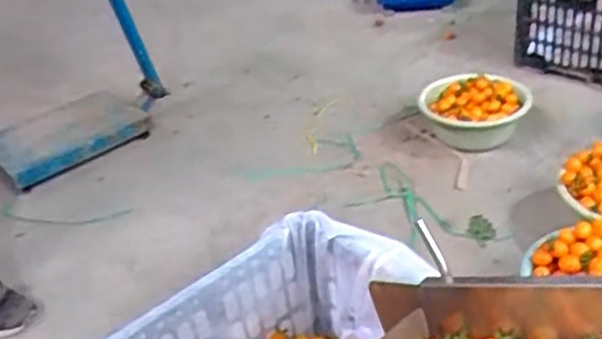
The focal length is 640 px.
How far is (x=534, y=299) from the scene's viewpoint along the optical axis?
0.584m

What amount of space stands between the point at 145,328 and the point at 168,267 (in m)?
0.633

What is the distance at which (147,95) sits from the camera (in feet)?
6.313

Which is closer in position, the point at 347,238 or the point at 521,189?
the point at 347,238

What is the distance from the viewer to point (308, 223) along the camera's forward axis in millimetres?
872

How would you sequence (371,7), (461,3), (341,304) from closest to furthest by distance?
(341,304), (461,3), (371,7)

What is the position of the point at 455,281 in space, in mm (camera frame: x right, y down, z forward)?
(149, 108, 613)

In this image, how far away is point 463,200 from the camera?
1394 millimetres

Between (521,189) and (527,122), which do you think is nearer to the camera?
(521,189)

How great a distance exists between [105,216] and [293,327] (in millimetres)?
704

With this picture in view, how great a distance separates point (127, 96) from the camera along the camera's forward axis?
205.0 centimetres

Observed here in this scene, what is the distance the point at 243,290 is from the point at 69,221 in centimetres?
78.9

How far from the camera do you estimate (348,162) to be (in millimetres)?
1548

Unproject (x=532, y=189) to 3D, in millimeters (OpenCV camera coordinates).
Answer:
(483, 41, 1327)

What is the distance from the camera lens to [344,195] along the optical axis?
1464mm

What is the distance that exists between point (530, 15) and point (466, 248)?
858 millimetres

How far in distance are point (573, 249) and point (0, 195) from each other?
1.364m

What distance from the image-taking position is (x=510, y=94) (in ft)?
5.020

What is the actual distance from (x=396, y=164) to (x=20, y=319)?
0.855 meters

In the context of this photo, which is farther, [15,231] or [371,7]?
[371,7]

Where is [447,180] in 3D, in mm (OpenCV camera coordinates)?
(328, 25, 1426)

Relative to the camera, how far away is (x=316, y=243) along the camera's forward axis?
2.895 ft

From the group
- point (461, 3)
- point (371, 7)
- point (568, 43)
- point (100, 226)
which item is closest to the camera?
point (100, 226)
